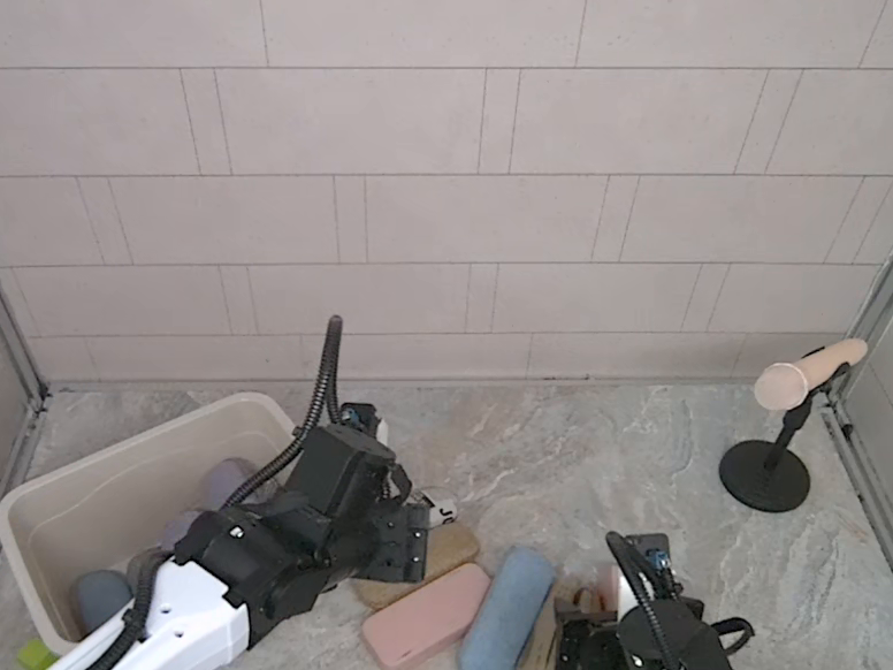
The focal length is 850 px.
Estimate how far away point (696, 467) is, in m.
1.14
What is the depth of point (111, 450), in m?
0.91
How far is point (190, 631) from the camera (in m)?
0.50
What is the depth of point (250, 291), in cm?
114.1
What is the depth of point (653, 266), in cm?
112.1
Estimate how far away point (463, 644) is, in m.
0.93
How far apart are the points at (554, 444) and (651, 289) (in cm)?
25.0
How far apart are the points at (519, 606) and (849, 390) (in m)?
0.67
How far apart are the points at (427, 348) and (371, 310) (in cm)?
10.6
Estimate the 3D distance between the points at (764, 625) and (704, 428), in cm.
30.3
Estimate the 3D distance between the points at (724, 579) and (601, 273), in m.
0.42
